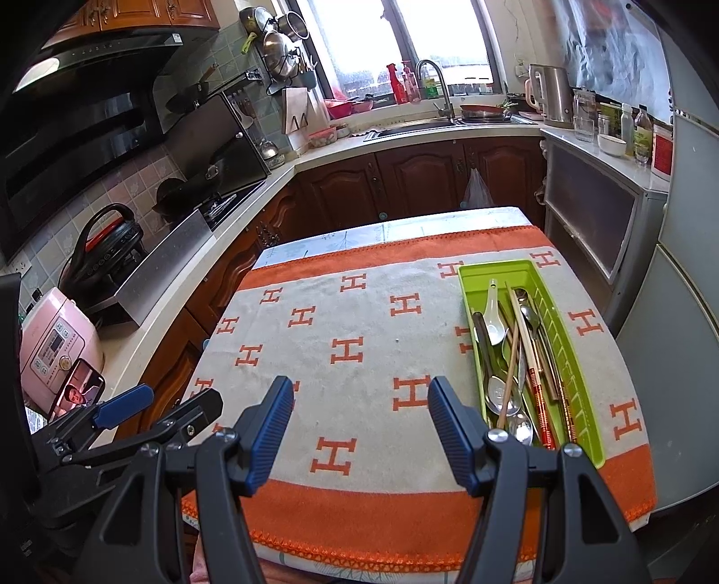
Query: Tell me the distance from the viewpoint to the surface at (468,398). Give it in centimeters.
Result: The surface at (468,398) sits about 28.2 centimeters away.
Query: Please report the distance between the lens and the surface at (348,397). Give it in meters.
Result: About 0.329 meters.
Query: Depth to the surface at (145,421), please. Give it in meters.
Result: Approximately 0.385 meters.
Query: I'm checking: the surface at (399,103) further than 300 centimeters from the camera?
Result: no
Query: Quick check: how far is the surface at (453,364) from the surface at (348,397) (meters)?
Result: Around 0.136 meters.
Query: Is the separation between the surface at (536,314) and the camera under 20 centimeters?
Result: no
